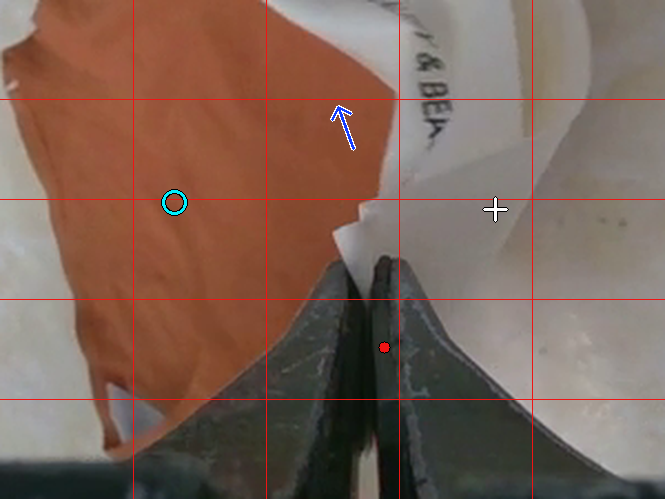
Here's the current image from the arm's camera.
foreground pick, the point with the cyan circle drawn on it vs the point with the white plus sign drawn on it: point with the white plus sign drawn on it
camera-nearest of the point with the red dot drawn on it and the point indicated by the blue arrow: point with the red dot drawn on it
